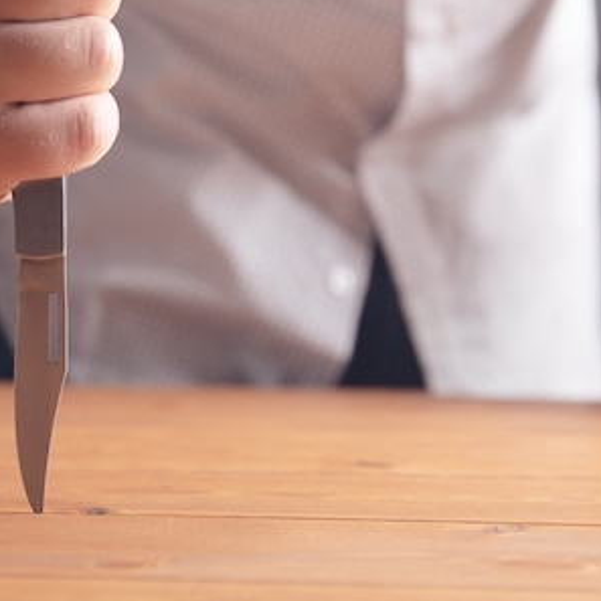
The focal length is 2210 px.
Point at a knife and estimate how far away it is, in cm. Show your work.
Pixel: (39, 326)
Edges: (35, 508), (43, 181)
Size in pixels = √((43 − 35)² + (508 − 181)²) = 327 px
Real size ≈ 8.5 cm
Depth = focal length × real size ÷ size in pixels = 2210 × 8.5 ÷ 327 = 57.4 cm
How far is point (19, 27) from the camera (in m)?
0.57
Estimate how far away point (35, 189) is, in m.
0.57
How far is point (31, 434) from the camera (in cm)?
57.5
